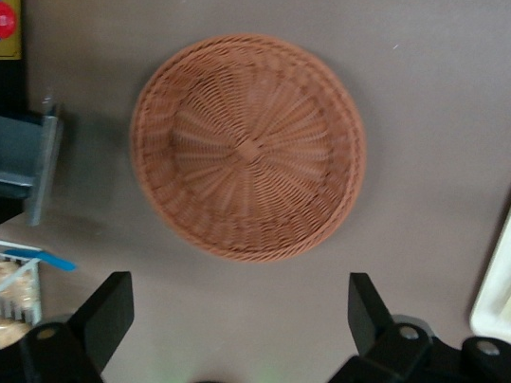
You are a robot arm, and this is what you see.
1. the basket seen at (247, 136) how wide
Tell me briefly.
The physical width of the basket seen at (247, 136) comes out to 291 millimeters.
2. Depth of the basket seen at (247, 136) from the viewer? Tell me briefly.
The camera is separated from the basket seen at (247, 136) by 489 millimeters.
